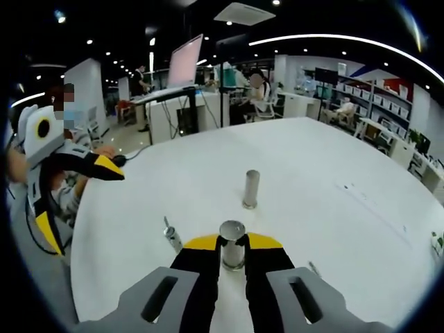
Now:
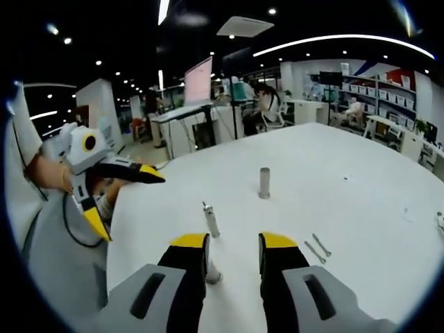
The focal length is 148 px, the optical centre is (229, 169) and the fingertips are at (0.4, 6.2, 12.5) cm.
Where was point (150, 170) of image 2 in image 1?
[107, 163]
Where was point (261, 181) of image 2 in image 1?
[247, 187]
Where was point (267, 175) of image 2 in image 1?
[255, 180]
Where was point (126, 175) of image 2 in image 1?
[81, 168]
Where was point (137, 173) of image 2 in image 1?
[92, 166]
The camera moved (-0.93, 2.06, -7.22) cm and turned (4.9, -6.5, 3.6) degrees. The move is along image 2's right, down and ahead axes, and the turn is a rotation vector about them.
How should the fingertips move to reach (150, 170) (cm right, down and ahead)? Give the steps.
In image 1: (107, 163)
Lens distortion: too large to triangulate
Depth ~ 22.1 cm
Right of the camera ~ -13.0 cm
Down from the camera ~ 0.1 cm
Offset = (right, down, depth) - fingertips = (-13.0, 0.1, 22.1) - (0.4, 6.2, 12.5) = (-13.4, -6.1, 9.6) cm
Between the fingers? no
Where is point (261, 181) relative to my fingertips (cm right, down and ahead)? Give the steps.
In image 1: (247, 187)
Lens distortion: small
Without the rotation = (247, 187) rotated by (-4.9, 6.5, -3.6) degrees = (266, 199)
Shift in y = 199 - 181 = 18 px
Pixels from centre = 199 - 169 = 30 px
Depth = (focal length * move down - pixels from centre * move ahead) / shift = (148 * 2.06 - 30 * (-7.22)) / 18 = (304.88 - (-216.6)) / 18 = 521.48 / 18 = 29.0 cm
Right of the camera ~ 6.6 cm
Down from the camera ~ 2.4 cm
Offset = (right, down, depth) - fingertips = (6.6, 2.4, 29.0) - (0.4, 6.2, 12.5) = (6.2, -3.8, 16.5) cm
Between the fingers? no
